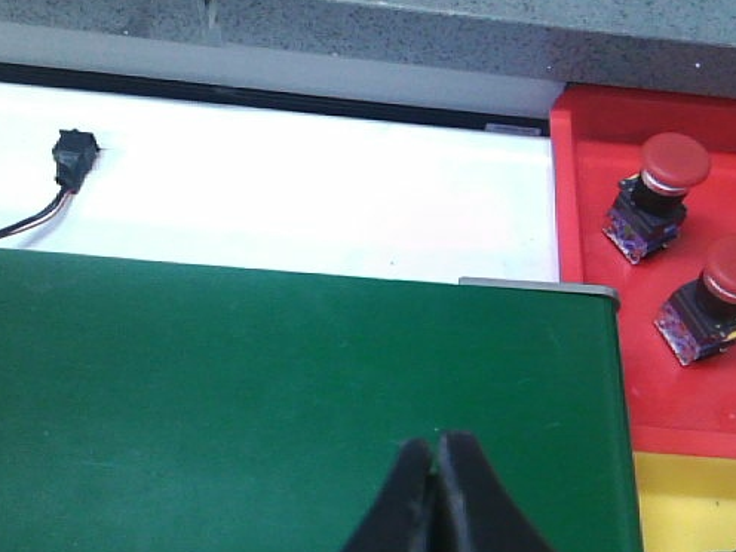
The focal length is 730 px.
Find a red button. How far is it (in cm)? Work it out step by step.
Pixel: (677, 159)
Endpoints: (643, 161), (710, 161)
Apparent span = 710 - 643 = 67 px
True span ≈ 3.5 cm
Distance from the camera = focal length × true span / apparent span = 730 × 3.5 / 67 = 38.1 cm
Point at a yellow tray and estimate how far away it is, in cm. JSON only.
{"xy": [704, 505], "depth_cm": 37.0}
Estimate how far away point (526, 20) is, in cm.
42.0
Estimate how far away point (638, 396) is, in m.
0.399
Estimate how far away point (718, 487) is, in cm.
36.6
